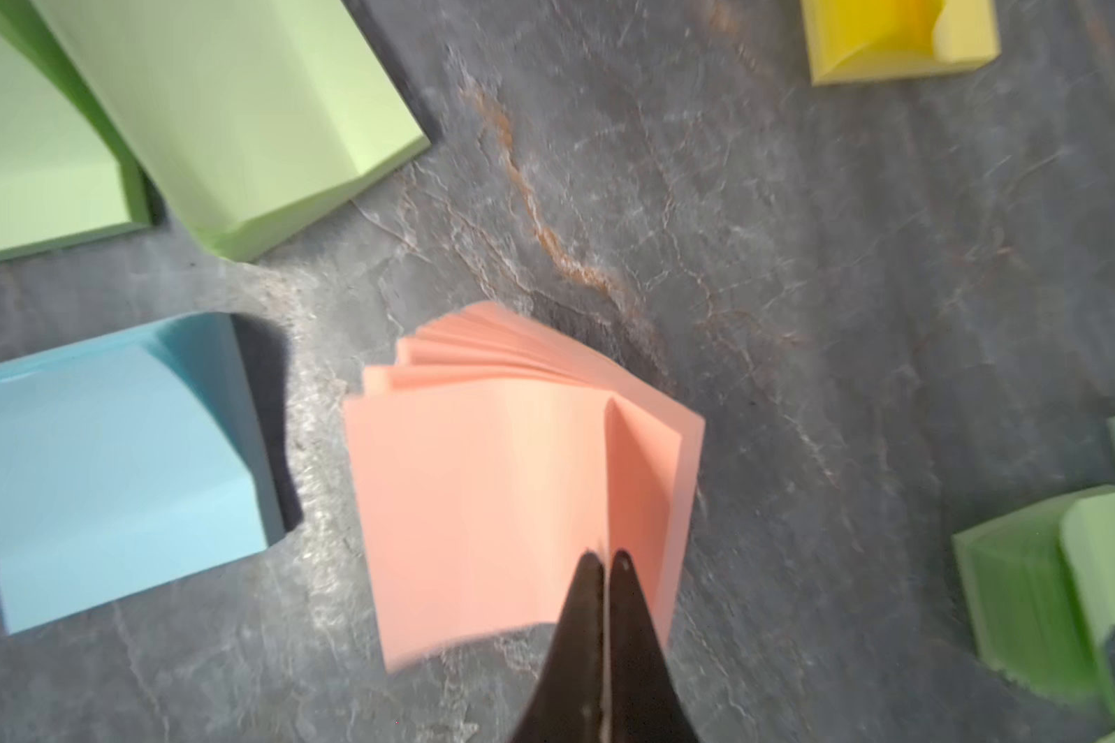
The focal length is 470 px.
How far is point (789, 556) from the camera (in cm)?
19.0
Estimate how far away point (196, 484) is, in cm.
15.1
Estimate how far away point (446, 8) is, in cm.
17.7
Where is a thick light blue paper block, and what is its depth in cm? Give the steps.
Pixel: (98, 460)
Opposite edges: (62, 348), (127, 594)
Size in pixels = √((127 − 62)² + (594 − 348)²) = 254 px
True size ≈ 7.9 cm
Distance from the camera = focal length × true size / size in pixels = 470 × 7.9 / 254 = 14.6 cm
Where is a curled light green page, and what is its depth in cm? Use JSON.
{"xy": [233, 73], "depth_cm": 15.4}
